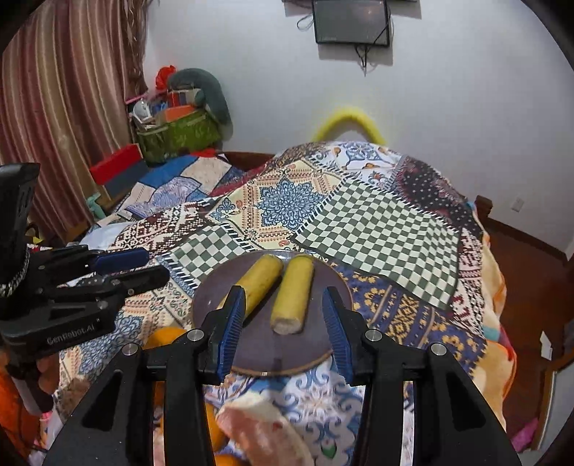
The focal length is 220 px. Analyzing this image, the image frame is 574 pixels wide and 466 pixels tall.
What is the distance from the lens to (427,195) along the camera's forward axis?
16.12 inches

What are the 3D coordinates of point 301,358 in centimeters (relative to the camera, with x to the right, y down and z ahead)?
(1.5, 12.3, 19.6)

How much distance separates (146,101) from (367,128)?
1.667 m

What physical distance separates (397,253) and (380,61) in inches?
44.50

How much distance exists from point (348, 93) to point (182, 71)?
1.167 metres

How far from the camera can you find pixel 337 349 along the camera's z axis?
8.3cm

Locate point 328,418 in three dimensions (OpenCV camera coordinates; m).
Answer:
(0.040, 0.171, 0.153)

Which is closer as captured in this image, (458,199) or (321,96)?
(458,199)

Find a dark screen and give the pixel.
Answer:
(351, 20)

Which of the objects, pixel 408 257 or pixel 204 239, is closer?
pixel 408 257

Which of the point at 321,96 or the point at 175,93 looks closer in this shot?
the point at 321,96

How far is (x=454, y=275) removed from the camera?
26.9 centimetres

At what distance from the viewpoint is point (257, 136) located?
59.58 inches

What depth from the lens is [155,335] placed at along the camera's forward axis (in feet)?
0.628

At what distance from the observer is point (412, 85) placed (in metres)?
0.863

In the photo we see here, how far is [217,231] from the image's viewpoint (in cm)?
35.2

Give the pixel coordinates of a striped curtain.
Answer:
(70, 92)

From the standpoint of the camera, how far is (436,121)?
92.0 centimetres

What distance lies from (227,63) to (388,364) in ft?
5.620
